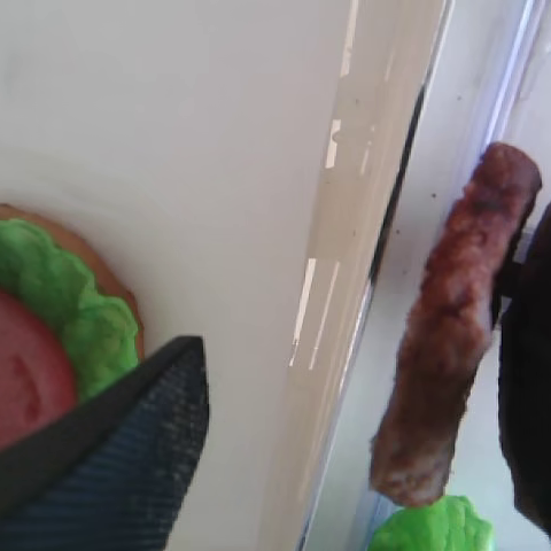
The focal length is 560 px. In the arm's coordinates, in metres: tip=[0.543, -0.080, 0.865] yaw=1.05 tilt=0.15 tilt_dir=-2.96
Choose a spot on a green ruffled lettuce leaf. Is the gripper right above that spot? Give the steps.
Green ruffled lettuce leaf: at (449, 525)
Where the gripper would land: (376, 272)
Gap right in the picture ≈ 0.028 m
Gap up in the picture ≈ -0.082 m
Picture right, in the arm's axes = (cos(yaw), sin(yaw)) = (cos(1.05), sin(1.05)) = (0.498, 0.867)
Picture up, in the arm's axes = (-sin(yaw), cos(yaw)) = (-0.867, 0.498)
Move = gap right · picture right + gap up · picture up = 0.028 · (0.498, 0.867) + (-0.082) · (-0.867, 0.498) = (0.085, -0.017) m
Goal = tip + move = (0.543, -0.080) + (0.085, -0.017) = (0.628, -0.097) m
Length of the move = √(0.085² + (-0.017)²) = 0.087 m
Lined up (within 0.02 m)? 0.087 ≥ 0.02, so no
